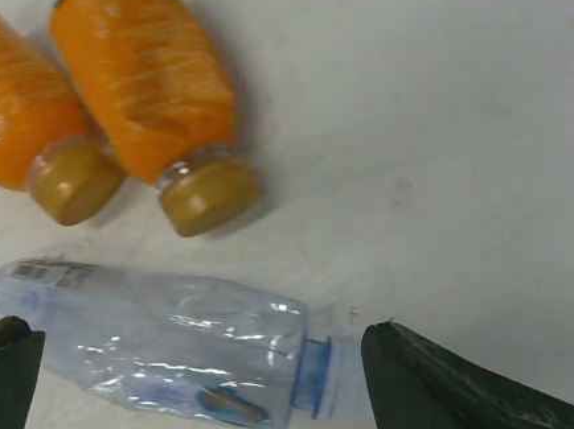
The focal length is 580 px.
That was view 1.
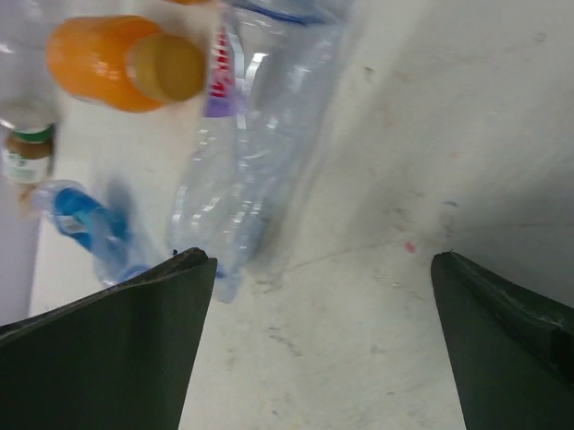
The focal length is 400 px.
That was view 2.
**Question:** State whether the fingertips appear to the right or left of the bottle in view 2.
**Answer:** right

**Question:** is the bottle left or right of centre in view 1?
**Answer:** left

